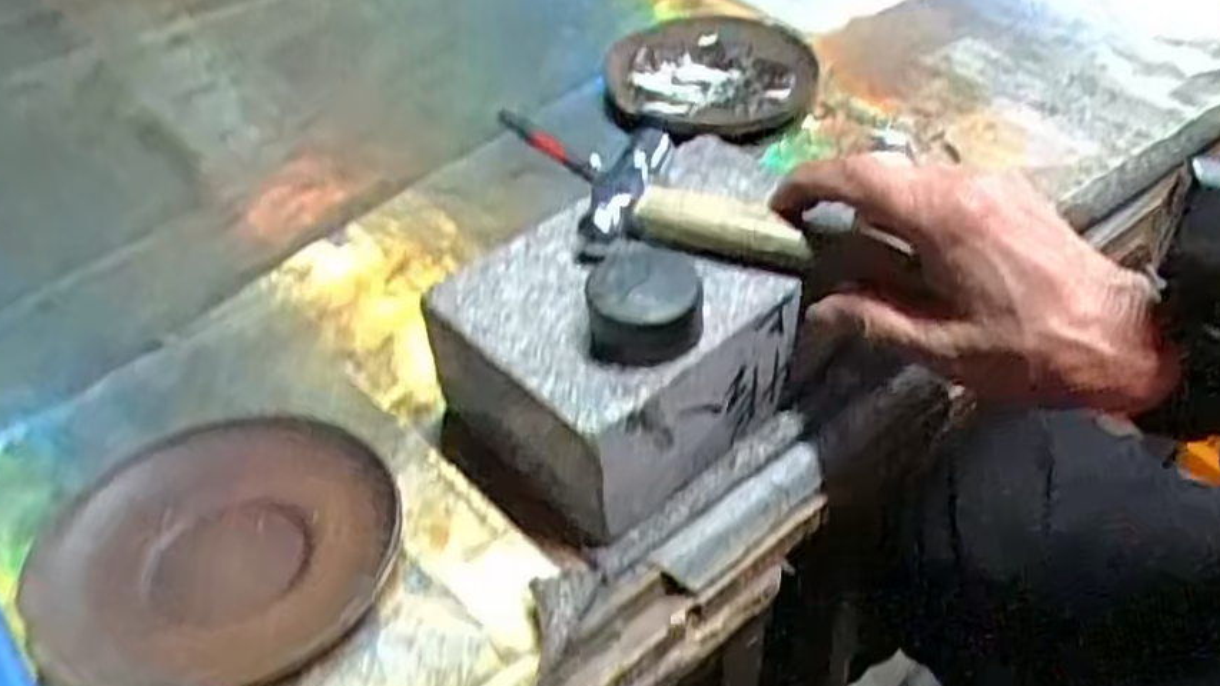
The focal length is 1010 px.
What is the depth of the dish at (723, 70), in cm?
56.9
